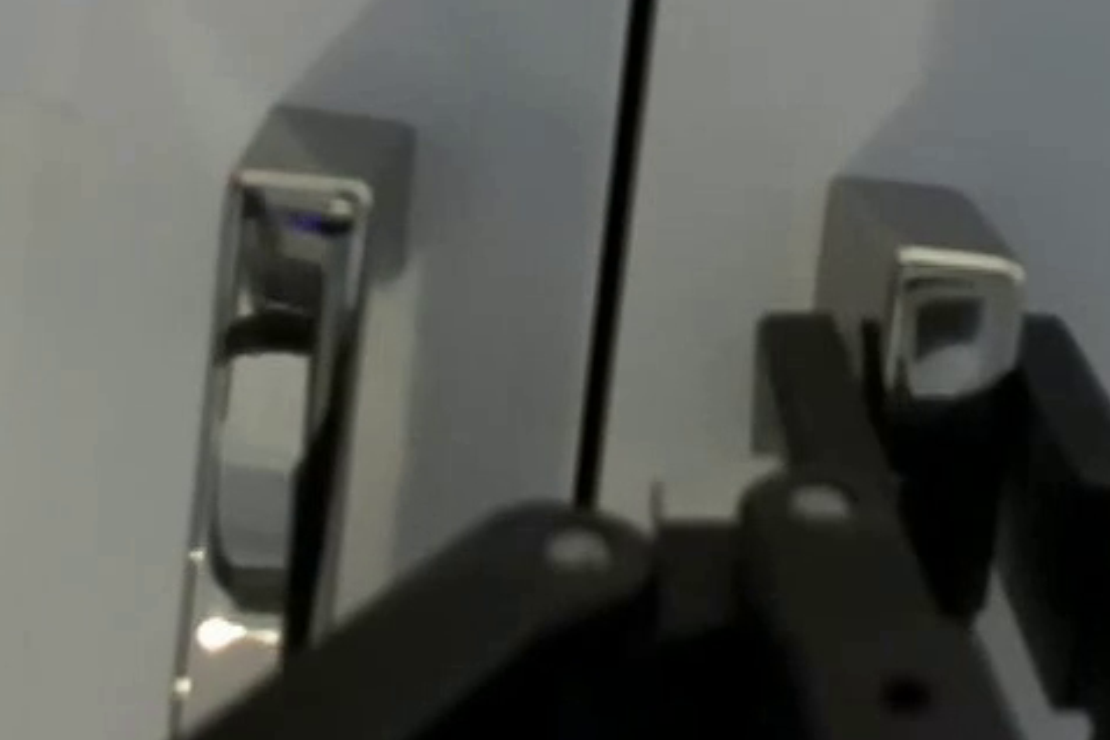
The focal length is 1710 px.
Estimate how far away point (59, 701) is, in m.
0.180
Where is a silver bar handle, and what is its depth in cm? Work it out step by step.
Location: (329, 166)
Edge pixels: (203, 416), (348, 439)
Span in pixels = √((348 − 203)² + (439 − 416)²) = 147 px
Real span ≈ 1.2 cm
Depth = focal length × real span ÷ span in pixels = 1710 × 1.2 ÷ 147 = 14.0 cm
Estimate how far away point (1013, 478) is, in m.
0.153
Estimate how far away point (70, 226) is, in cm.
17.7
